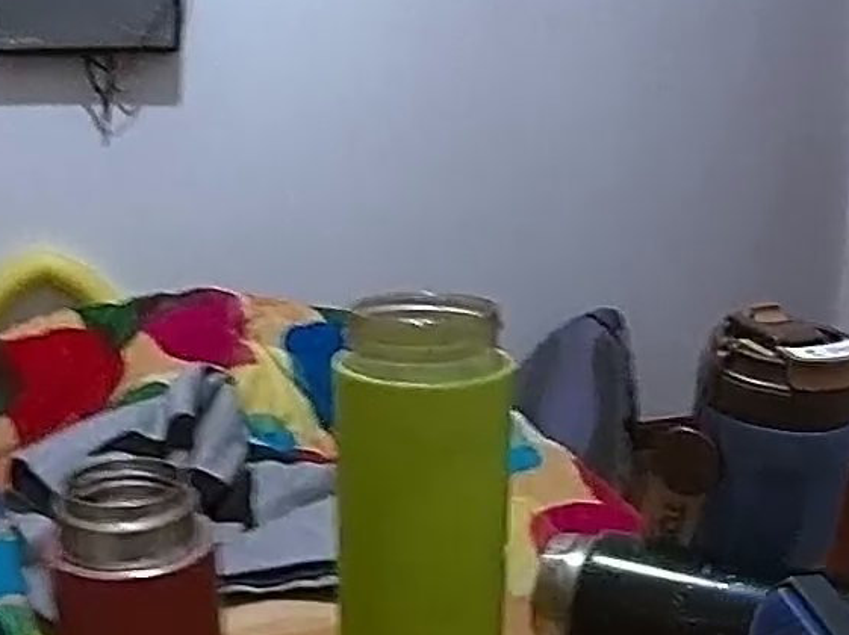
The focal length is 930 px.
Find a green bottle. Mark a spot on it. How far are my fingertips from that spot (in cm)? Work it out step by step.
Where the fingertips would meet: at (365, 566), depth ≈ 13.1 cm
Green bottle: at (421, 377), depth ≈ 29.8 cm
Ahead = object depth - fingertip depth = 29.8 - 13.1 = 16.7 cm
Right of the fingertips ≈ 1.7 cm
Down from the fingertips ≈ -1.8 cm
Distance = √(ahead² + right² + down²) = √(16.7² + 1.7² + (-1.8)²) = 16.9 cm
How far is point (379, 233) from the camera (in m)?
2.057
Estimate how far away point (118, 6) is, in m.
1.713
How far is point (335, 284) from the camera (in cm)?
205.6
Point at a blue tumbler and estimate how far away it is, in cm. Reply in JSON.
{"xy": [783, 390], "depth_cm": 36.8}
